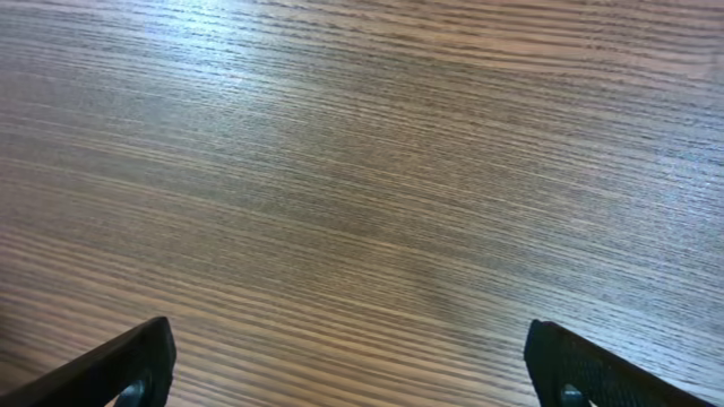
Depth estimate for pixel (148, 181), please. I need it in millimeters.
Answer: 192
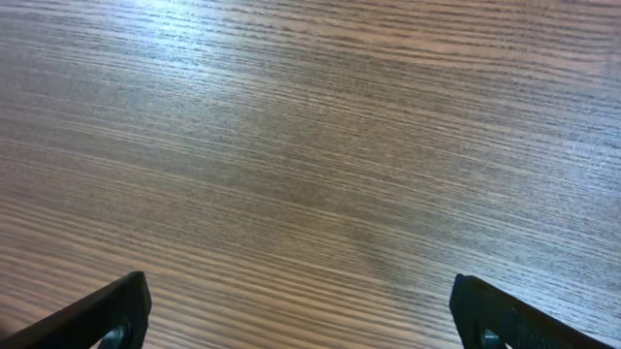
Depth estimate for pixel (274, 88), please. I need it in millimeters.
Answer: 164
